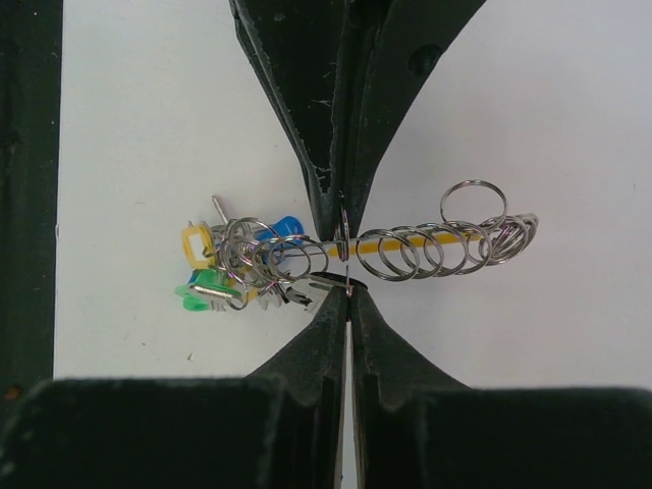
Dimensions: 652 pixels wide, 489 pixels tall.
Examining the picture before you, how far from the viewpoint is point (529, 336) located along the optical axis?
0.38 meters

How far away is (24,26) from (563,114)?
425 mm

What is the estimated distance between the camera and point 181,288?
0.26 meters

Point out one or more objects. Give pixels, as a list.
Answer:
- black-headed key [325,282]

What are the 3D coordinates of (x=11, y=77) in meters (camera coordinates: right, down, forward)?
(-0.171, -0.091, 0.248)

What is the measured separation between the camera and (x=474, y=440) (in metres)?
0.03

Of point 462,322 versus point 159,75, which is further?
point 462,322

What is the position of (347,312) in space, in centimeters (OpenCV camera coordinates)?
(0.6, 1.8, 11.9)

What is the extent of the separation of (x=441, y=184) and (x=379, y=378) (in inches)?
11.56

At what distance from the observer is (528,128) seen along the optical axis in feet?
1.27

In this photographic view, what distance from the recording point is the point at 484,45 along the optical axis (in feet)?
1.21

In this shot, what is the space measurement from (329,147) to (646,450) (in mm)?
98

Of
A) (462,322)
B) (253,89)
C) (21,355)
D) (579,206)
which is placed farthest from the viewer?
(579,206)

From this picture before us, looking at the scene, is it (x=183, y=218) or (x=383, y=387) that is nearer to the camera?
(x=383, y=387)

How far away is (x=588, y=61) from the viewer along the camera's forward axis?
1.393ft

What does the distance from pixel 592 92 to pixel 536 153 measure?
11.1 cm

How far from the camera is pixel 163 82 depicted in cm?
26.8

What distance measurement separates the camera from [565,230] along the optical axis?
1.324 feet
